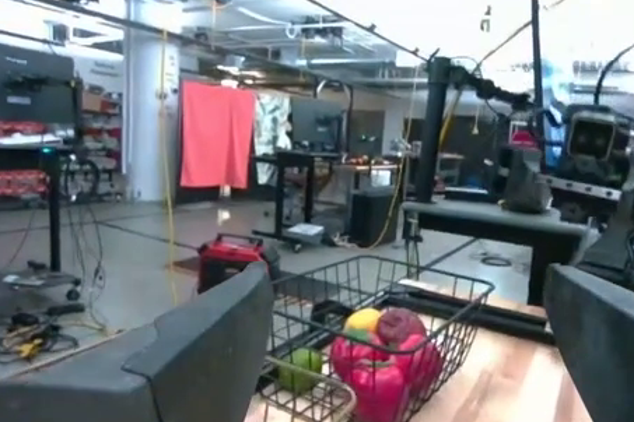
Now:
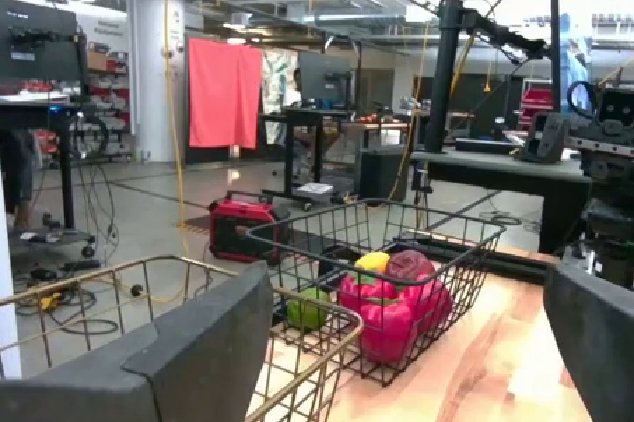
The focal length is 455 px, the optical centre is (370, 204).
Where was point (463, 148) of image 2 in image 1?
[453, 197]
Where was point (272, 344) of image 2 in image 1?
[264, 408]
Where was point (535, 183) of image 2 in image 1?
[523, 234]
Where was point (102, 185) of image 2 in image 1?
[91, 225]
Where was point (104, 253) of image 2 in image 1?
[89, 296]
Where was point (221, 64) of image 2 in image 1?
[214, 107]
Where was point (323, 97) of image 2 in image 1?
[315, 139]
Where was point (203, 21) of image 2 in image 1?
[198, 64]
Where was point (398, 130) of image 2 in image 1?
[388, 171]
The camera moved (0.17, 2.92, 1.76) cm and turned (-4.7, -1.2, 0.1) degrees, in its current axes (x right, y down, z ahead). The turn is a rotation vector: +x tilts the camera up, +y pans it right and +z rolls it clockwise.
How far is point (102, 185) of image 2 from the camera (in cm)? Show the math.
Match in image 1: (91, 225)
Lens distortion: small
With the camera's turn undone = (91, 225) rotated by (4.7, 1.2, -0.1) degrees = (104, 188)
Parallax in y = 188 - 185 = 3 px, too small to triangulate
Estimated depth ~ 440.0 cm
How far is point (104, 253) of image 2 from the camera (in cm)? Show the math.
Match in image 1: (89, 296)
Lens distortion: small
With the camera's turn undone = (89, 296) rotated by (4.7, 1.2, -0.1) degrees = (106, 257)
Parallax in y = 257 - 253 = 4 px, too small to triangulate
Estimated depth ~ 300.1 cm
